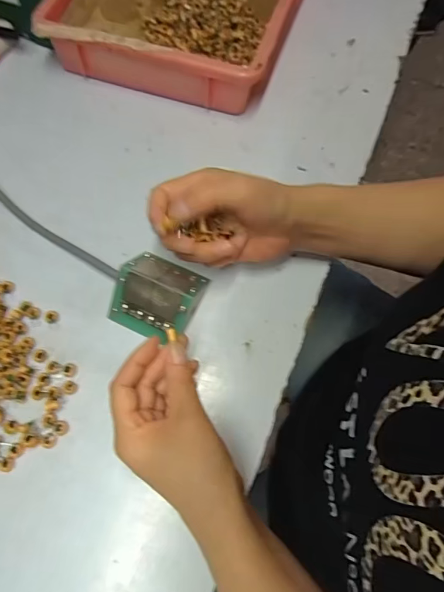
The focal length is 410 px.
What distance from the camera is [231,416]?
33.8 cm

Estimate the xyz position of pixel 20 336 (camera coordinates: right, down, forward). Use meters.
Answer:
(-0.178, 0.036, 0.346)

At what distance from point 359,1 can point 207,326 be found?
45.8 cm

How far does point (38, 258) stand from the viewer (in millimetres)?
380

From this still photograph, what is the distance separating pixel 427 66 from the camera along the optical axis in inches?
59.89

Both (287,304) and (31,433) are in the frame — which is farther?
(287,304)

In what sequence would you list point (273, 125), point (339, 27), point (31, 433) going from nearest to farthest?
point (31, 433) < point (273, 125) < point (339, 27)

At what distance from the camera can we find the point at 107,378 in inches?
13.51

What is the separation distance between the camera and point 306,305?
1.241 ft

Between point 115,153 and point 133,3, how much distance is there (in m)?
0.211

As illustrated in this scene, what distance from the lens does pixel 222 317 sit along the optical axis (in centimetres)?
36.8

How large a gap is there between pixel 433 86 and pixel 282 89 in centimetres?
131.9

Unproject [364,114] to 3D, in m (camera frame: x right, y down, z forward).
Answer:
(0.148, -0.191, 0.471)

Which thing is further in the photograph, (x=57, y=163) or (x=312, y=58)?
(x=312, y=58)

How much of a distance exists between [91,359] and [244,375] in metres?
0.133

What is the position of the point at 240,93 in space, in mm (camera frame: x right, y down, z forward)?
(16, -200, 427)

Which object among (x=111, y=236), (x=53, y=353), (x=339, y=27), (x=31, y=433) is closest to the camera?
(x=31, y=433)

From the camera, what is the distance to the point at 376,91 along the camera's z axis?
48.5 cm

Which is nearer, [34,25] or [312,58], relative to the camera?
[34,25]

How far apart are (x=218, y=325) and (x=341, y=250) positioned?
122 mm

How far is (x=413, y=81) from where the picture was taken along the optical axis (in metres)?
1.511

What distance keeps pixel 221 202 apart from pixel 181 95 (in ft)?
0.727

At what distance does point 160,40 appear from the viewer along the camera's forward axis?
19.08 inches
